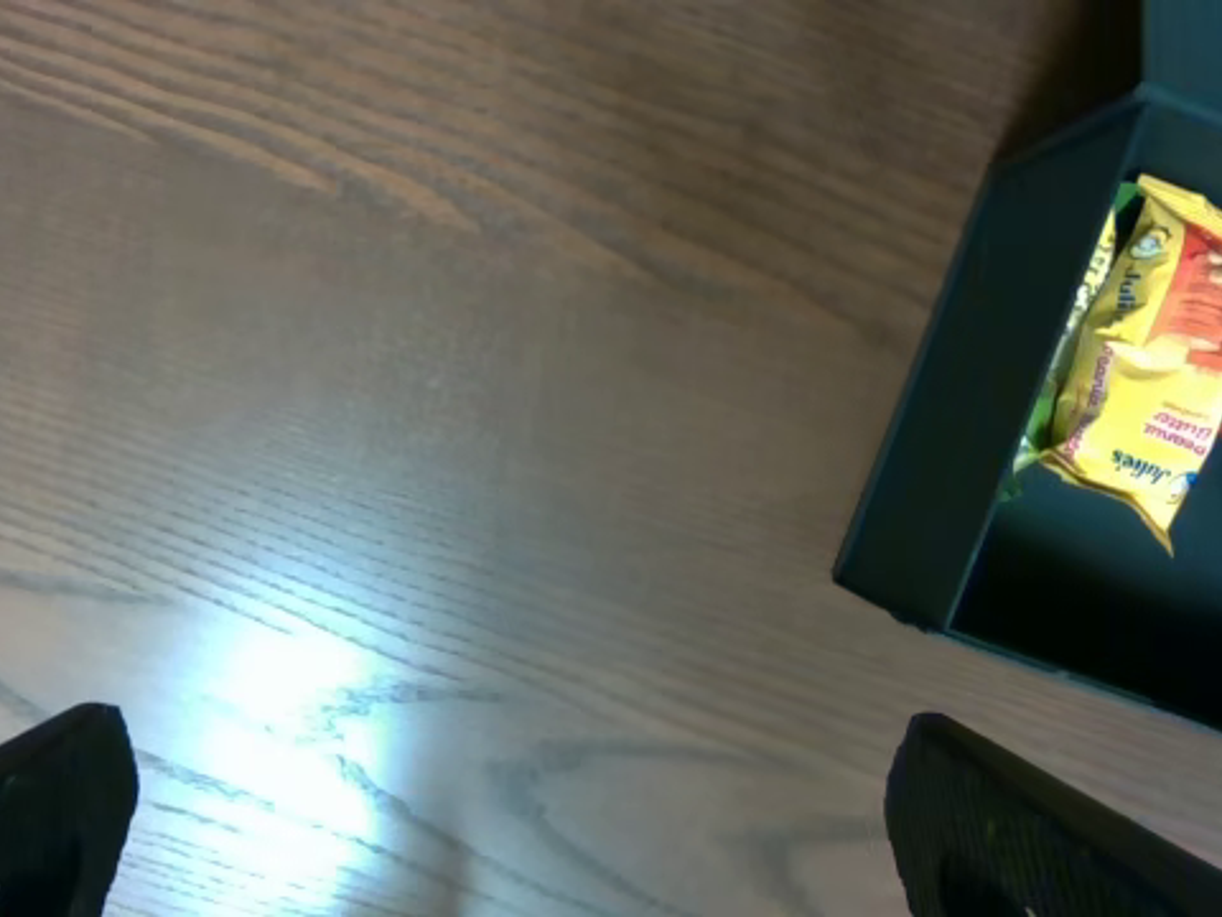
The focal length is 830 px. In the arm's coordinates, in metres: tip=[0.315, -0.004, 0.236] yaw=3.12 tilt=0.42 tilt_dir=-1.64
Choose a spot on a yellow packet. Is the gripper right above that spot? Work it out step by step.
Yellow packet: at (1202, 266)
Going straight down, the gripper lands at: (488, 518)
Offset right in the image ≈ 0.240 m
Offset up in the image ≈ 0.094 m
Image right, in the arm's axes = (cos(yaw), sin(yaw)) = (cos(3.12), sin(3.12)) = (-1.000, 0.022)
Image up, in the arm's axes = (-sin(yaw), cos(yaw)) = (-0.022, -1.000)
Move = offset right * image right + offset up * image up = 0.240 * (-1.000, 0.022) + 0.094 * (-0.022, -1.000) = (-0.242, -0.089) m
New position = tip + move = (0.315, -0.004) + (-0.242, -0.089) = (0.073, -0.093) m
Length of the move = sqrt((-0.242)^2 + (-0.089)^2) = 0.258 m
Lined up (within 0.02 m)? 0.258 >= 0.02, so no
